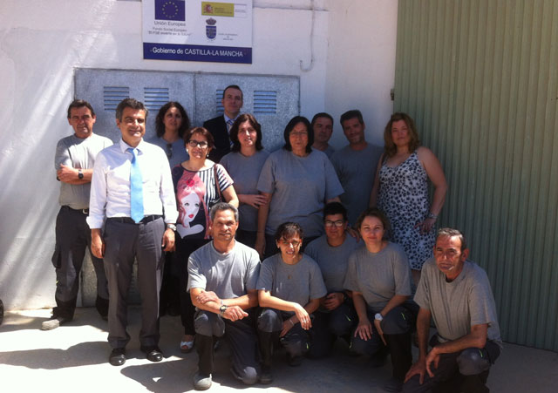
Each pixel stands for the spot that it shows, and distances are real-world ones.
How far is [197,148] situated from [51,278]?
2.04 m

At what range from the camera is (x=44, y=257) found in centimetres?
518

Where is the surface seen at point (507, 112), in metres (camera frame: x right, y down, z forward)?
(1.75, -0.64, 4.48)

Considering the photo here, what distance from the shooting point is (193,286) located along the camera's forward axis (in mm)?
3803

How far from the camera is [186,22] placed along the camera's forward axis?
5270 mm

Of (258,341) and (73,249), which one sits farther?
(73,249)

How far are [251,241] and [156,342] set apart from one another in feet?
3.43

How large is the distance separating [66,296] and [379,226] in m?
2.63

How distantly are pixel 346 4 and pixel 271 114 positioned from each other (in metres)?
1.24

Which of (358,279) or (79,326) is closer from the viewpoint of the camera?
(358,279)

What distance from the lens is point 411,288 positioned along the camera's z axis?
13.0 feet

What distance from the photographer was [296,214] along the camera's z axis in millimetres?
4445

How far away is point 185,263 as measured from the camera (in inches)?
169

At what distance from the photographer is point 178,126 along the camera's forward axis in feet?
16.2

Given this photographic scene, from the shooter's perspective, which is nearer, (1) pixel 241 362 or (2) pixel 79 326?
(1) pixel 241 362

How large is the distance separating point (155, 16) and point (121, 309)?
8.63 feet

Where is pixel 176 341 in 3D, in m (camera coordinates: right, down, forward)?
(-0.79, 1.12, 4.54)

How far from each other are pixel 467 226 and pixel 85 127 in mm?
3195

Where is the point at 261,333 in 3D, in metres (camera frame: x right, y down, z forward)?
(-0.11, 0.90, 3.87)

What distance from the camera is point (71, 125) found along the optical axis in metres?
5.10

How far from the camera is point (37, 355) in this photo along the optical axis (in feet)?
13.6
